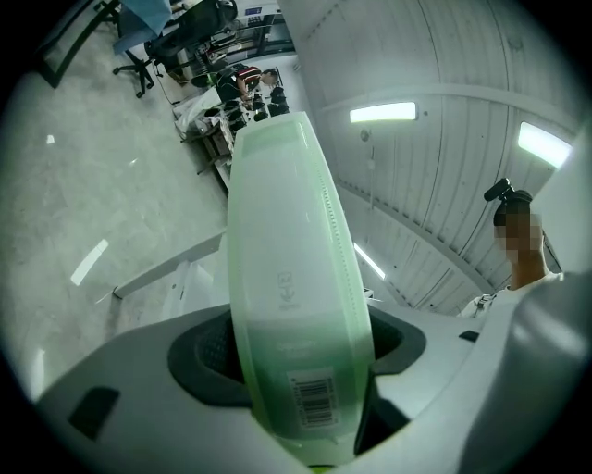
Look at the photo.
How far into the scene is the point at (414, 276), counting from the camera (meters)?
Approximately 2.35 m
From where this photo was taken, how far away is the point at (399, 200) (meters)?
Approximately 2.15 m
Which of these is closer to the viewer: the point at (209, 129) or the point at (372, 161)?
The point at (209, 129)
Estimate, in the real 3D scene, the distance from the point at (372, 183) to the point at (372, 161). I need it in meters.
Approximately 0.51 m
